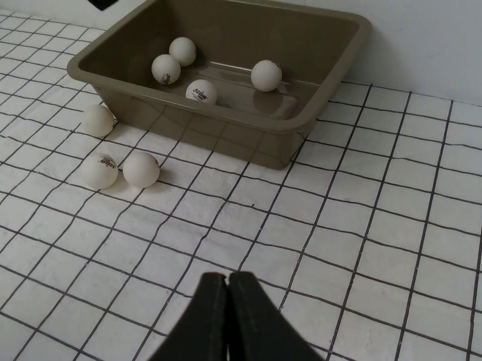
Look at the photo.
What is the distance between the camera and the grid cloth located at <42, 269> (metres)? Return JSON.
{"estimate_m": 0.462}
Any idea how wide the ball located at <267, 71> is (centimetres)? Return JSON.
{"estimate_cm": 4.0}
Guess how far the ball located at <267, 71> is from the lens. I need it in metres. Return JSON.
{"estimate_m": 0.596}
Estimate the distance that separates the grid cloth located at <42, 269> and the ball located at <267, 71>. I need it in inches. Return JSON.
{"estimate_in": 14.4}
